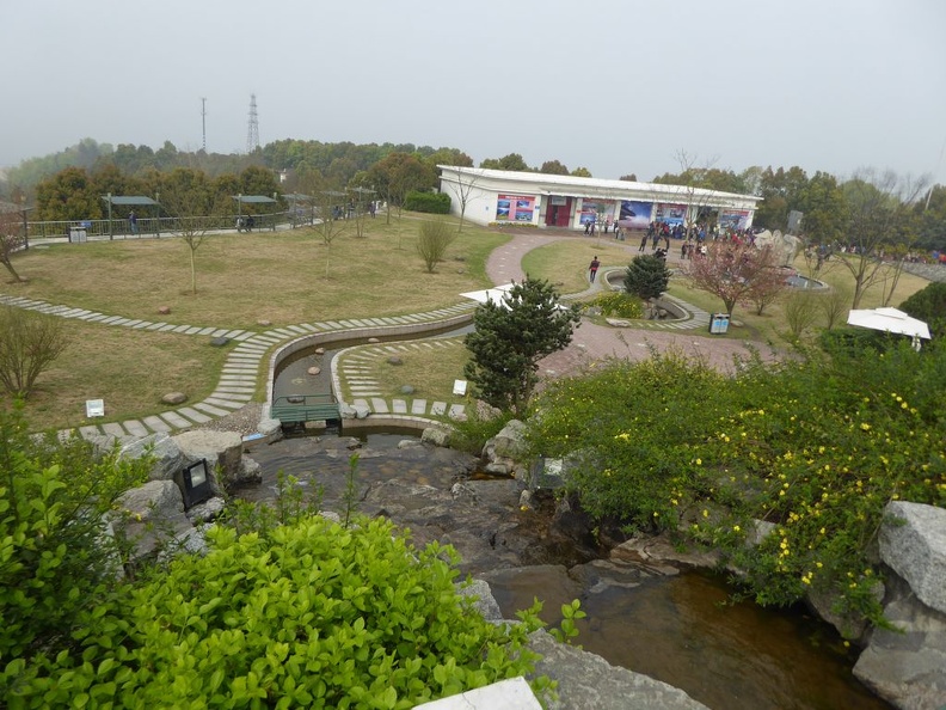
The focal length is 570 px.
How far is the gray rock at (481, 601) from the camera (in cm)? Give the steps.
Opposite edges: (463, 583), (498, 621)
True span ~ 36.6 cm
Apparent span = sqrt((498 - 463)**2 + (621 - 583)**2) = 52 px
Depth = focal length * true span / apparent span = 570 * 36.6 / 52 = 401.2 cm
